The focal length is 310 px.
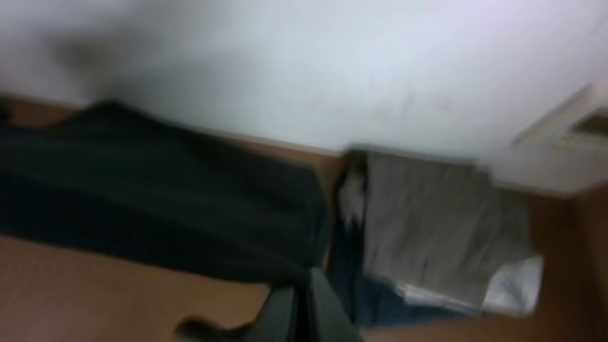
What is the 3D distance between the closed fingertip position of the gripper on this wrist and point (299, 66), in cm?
36.0

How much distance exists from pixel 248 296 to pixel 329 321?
1.471 feet

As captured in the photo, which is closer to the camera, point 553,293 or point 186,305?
point 186,305

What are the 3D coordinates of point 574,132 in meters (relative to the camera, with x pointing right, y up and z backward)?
(0.382, 0.053, -0.427)

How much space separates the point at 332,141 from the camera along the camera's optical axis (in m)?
0.561

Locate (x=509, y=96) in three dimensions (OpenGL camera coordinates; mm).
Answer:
(274, 97, -401)

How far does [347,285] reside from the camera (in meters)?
0.472

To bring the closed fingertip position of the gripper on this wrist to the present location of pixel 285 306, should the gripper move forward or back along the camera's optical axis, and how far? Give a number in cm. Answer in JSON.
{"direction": "back", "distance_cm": 2.7}

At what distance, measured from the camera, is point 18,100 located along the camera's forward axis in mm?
575

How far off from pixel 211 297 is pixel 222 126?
0.966 feet

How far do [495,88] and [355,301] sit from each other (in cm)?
35.0

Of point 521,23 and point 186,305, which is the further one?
point 186,305

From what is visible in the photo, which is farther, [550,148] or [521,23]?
[550,148]

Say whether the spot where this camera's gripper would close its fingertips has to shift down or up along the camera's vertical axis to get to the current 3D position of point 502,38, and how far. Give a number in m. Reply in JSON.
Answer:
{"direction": "up", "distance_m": 0.177}

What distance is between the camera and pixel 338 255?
0.499 meters

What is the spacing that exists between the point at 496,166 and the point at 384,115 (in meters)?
0.252

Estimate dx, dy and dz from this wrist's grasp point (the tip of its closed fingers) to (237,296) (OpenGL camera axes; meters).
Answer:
(-0.098, -0.158, -0.373)

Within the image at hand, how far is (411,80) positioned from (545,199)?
16.90 inches

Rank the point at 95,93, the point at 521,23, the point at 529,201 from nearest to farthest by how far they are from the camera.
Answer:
the point at 521,23
the point at 95,93
the point at 529,201

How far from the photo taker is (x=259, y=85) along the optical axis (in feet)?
1.489

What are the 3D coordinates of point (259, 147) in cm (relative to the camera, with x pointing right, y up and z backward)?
(-7.8, 4.3, -58.2)

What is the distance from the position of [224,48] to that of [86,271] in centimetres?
38.8

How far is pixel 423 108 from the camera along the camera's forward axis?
44.9 centimetres

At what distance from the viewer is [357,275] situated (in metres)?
0.470

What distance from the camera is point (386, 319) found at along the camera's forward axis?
44.5cm

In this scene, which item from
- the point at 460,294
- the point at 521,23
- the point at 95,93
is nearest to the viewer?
the point at 521,23

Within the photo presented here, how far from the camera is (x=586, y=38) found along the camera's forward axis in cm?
31.6
